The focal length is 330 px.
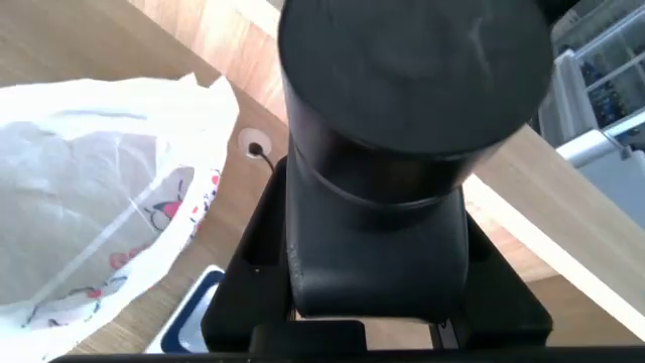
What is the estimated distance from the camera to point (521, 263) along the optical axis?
60.8 centimetres

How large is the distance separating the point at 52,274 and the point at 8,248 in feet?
0.165

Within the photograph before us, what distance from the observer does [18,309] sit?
31.2cm

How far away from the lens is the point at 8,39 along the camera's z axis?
15.45 inches

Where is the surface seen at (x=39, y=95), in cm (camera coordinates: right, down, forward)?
(-26.1, -7.9, 29.8)

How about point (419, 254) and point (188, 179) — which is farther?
point (188, 179)

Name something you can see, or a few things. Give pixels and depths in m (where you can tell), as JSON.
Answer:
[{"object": "shopping bag", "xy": [96, 222], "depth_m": 0.374}, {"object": "black can", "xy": [403, 151]}]

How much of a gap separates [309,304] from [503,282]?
0.047 metres

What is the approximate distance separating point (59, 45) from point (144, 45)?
102 mm

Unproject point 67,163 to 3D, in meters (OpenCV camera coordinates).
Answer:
(-0.298, -0.019, 0.378)

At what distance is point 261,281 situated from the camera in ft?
0.253

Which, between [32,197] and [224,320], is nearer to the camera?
[224,320]

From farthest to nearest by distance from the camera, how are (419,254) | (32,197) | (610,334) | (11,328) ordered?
(610,334), (32,197), (11,328), (419,254)

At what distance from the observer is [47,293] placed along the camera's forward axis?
0.328 m

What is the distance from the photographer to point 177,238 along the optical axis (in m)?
0.330

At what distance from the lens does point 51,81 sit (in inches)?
15.57

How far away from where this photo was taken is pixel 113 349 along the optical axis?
1.057 feet

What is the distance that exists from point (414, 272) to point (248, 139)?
1.540 feet
